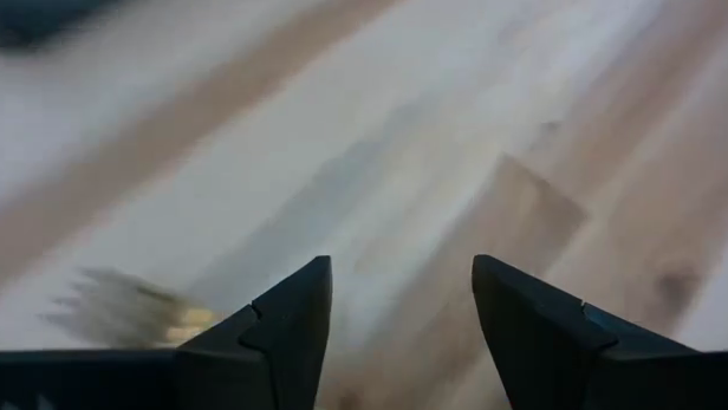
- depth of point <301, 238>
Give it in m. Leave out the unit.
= 0.141
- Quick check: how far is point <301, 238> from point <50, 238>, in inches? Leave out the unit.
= 3.6
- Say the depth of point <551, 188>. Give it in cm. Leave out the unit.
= 15.1
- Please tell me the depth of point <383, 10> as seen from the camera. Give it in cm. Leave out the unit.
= 19.0
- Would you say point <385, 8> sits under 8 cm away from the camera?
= No.
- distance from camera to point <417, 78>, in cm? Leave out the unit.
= 17.3
